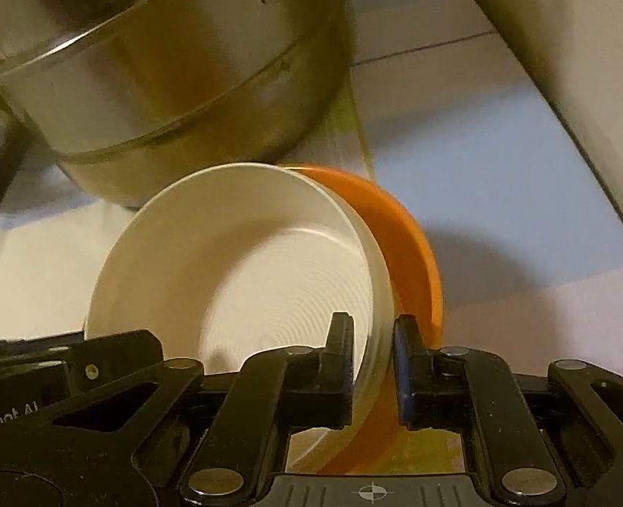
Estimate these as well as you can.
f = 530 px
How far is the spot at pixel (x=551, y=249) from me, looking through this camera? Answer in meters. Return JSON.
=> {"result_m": 0.244}
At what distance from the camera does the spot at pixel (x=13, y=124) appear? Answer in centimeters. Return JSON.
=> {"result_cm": 46.6}
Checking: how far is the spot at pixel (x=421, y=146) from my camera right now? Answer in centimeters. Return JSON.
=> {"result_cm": 31.5}
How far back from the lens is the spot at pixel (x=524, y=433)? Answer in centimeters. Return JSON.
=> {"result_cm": 6.6}
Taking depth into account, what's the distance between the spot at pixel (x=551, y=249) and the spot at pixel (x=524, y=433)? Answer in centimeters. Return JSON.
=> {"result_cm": 20.1}
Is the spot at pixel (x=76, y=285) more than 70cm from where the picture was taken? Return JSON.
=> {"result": false}
